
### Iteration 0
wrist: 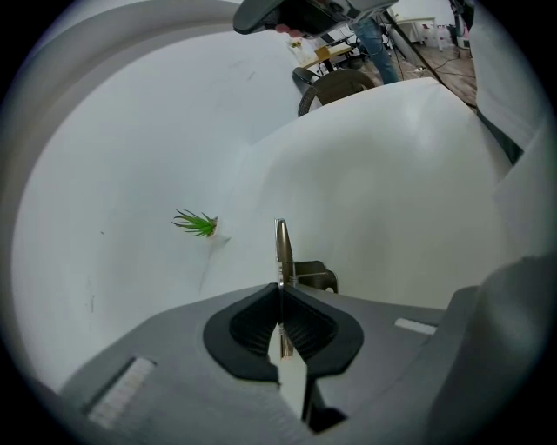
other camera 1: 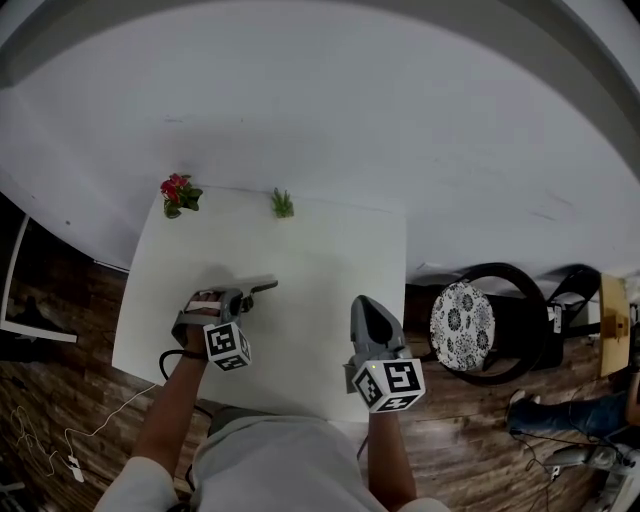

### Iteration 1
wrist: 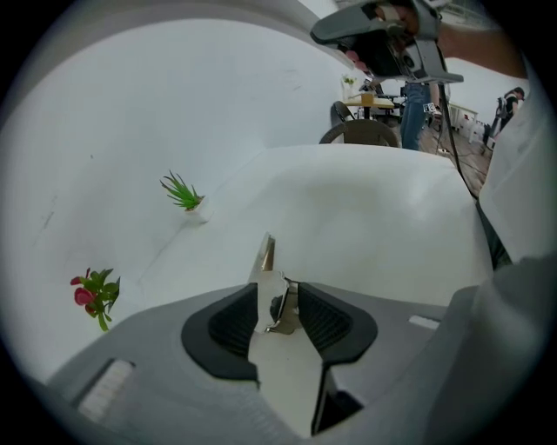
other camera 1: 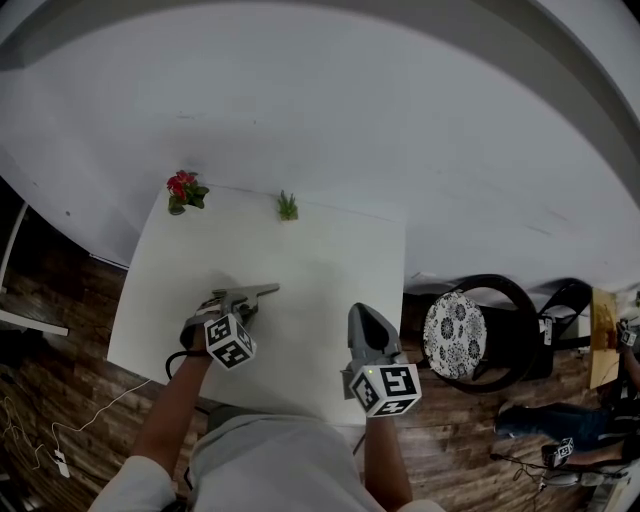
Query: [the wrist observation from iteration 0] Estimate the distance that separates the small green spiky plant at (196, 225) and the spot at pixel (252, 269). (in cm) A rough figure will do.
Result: 16
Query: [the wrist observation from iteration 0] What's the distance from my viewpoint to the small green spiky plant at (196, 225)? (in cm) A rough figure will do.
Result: 26
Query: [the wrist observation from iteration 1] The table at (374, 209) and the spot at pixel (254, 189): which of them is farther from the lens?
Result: spot at pixel (254, 189)
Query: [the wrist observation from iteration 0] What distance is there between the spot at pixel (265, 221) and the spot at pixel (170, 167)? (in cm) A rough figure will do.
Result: 30
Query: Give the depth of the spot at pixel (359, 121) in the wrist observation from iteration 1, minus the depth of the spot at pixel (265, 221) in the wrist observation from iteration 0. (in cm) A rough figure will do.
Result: 48
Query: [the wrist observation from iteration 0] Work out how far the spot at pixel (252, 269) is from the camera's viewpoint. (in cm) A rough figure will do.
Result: 22
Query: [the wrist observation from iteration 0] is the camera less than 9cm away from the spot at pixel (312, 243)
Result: No.
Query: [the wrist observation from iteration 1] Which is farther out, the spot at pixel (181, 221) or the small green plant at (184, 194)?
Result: spot at pixel (181, 221)
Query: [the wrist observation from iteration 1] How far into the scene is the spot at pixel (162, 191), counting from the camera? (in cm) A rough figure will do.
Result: 26
